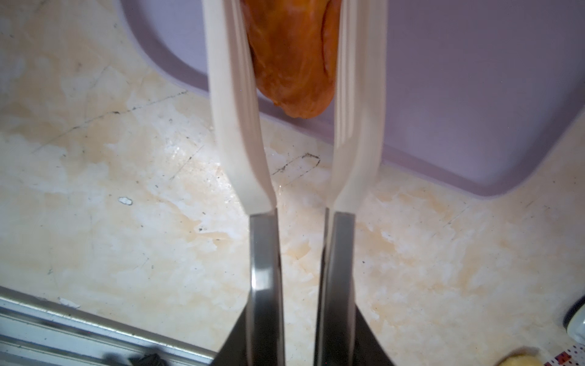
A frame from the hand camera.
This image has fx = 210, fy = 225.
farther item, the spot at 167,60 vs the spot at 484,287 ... spot at 484,287
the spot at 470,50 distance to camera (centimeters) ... 12
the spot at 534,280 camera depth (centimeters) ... 23
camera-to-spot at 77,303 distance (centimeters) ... 16
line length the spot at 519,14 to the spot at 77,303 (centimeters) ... 35
